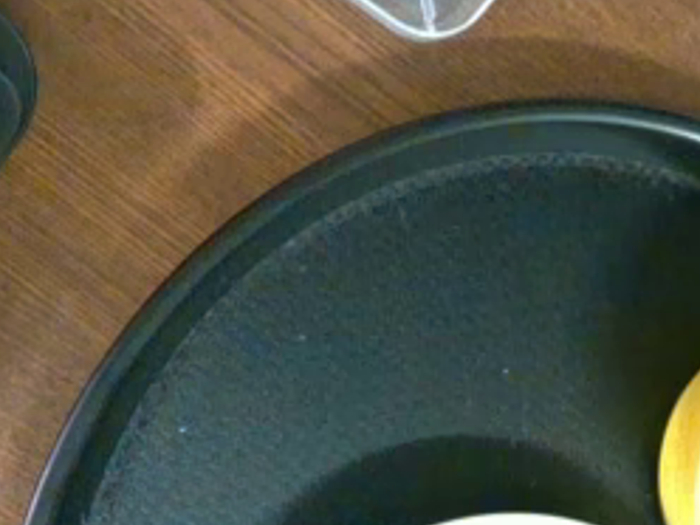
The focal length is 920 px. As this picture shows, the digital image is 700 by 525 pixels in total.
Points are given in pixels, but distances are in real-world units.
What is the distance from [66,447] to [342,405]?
0.09 m

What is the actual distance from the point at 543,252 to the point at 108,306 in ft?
0.47

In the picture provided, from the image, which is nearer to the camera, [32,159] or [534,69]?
[32,159]

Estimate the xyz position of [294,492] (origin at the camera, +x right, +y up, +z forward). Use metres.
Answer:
(-0.017, -0.074, 0.298)

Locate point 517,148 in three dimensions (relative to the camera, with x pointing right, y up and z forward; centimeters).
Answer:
(5.8, 3.9, 31.1)

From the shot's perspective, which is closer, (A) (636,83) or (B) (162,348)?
(B) (162,348)

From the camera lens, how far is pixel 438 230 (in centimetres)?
30.8

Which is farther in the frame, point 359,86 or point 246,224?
point 359,86

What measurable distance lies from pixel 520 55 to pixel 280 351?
133mm

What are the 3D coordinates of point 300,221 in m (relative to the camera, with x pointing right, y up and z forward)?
(-0.015, 0.013, 0.295)

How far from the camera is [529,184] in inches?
12.38

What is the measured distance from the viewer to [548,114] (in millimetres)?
303

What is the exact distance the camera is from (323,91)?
306 mm

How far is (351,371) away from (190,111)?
9.8cm

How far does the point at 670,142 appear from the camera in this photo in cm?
31.2

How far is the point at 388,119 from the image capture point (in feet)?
1.02

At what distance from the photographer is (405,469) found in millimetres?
305

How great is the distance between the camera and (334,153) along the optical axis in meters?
0.29

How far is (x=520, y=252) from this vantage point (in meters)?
0.31

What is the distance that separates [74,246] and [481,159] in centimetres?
13.4

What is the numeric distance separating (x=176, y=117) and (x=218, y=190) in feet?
0.09
